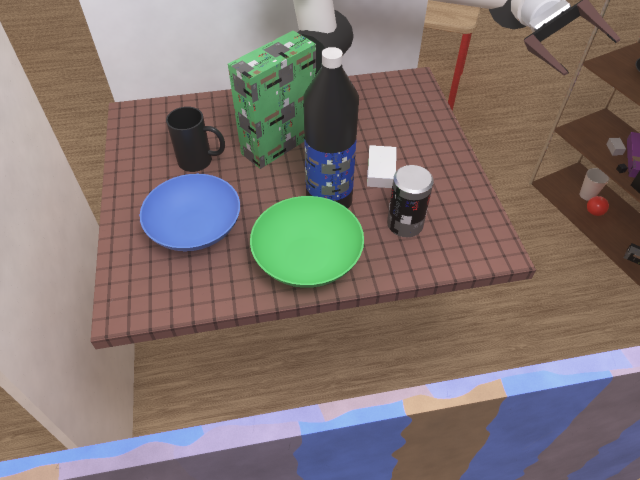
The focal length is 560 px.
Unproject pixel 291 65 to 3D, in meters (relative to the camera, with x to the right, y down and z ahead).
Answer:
(-0.051, -0.311, 0.992)

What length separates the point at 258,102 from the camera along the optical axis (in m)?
0.987

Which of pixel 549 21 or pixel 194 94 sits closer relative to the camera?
pixel 549 21

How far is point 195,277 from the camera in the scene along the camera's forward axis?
94.1cm

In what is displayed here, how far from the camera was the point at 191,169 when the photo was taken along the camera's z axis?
3.589 ft

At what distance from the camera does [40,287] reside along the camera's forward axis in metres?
1.072

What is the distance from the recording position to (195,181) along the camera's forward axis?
1035 millimetres

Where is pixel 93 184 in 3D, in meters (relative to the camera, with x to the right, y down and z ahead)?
(-0.891, -0.218, 2.187)

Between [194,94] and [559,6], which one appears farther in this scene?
[194,94]

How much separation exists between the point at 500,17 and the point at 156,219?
0.758 metres

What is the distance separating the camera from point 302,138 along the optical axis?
45.01 inches

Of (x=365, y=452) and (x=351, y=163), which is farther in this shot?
(x=351, y=163)

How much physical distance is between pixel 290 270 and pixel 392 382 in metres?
0.861

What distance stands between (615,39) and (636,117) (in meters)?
1.835

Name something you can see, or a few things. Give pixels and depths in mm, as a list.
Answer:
- can [409, 200]: 915 mm

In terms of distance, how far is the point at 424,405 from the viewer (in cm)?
40.5

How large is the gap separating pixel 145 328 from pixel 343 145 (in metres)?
0.430

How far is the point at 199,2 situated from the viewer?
1.199 meters
